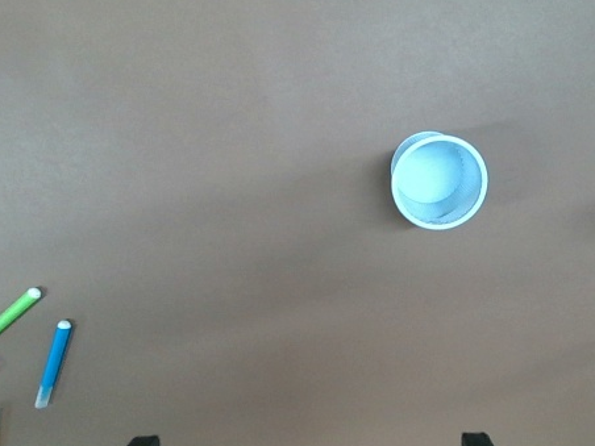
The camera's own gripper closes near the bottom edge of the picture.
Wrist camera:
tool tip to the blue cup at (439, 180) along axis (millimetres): 418
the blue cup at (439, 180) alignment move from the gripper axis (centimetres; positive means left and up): [-11.9, 9.7]
